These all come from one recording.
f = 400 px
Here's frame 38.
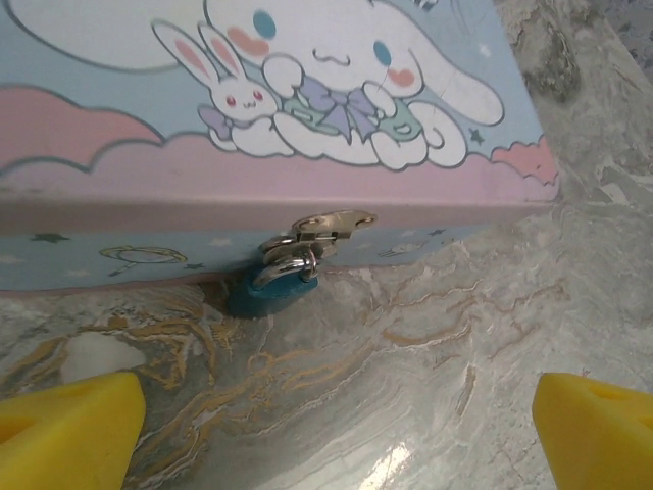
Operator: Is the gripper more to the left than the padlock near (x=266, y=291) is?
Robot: nope
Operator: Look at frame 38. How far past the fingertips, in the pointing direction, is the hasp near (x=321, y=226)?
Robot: 0.9 inches ahead.
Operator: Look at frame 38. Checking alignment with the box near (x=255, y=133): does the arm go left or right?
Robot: Confirmed: left.
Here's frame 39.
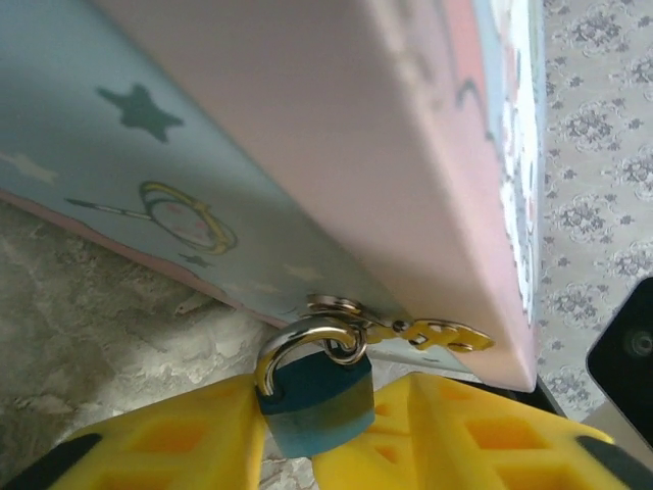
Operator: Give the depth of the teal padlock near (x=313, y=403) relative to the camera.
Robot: Depth: 3.2 inches.
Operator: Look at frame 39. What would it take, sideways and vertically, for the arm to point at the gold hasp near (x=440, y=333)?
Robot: Just 0.8 inches right and 0.8 inches up.
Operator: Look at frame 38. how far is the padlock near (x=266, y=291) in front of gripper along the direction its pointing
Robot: Something like 1.5 inches.
